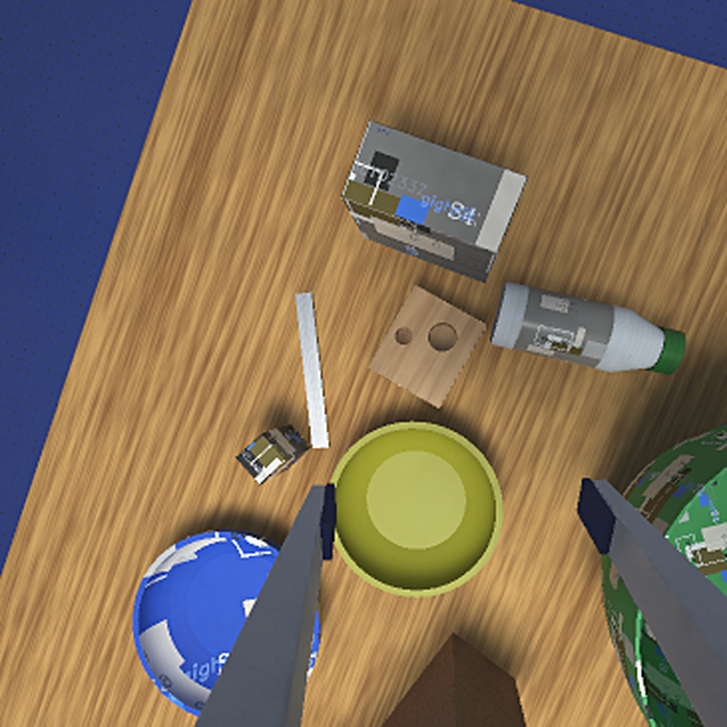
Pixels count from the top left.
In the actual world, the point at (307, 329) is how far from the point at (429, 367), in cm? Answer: 9.7
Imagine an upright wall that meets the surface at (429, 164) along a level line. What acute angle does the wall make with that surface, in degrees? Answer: 90
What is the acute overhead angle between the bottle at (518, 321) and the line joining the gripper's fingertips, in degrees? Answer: 14
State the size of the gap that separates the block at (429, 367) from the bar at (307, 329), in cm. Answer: 3.8
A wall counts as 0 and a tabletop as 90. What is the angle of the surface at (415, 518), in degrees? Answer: 90
